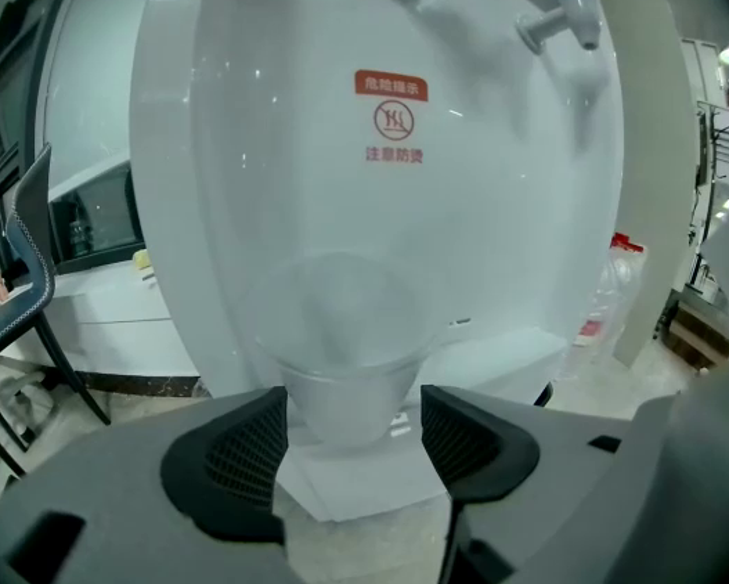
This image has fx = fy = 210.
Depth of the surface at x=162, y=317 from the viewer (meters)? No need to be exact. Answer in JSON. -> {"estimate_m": 0.38}
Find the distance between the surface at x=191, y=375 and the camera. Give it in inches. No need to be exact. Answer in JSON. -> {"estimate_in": 18}
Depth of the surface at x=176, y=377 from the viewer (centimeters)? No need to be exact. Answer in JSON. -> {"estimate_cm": 46}
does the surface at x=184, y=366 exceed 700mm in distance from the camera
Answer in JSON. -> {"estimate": false}
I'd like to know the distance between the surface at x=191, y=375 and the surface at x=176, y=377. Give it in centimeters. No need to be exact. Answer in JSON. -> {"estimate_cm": 7}
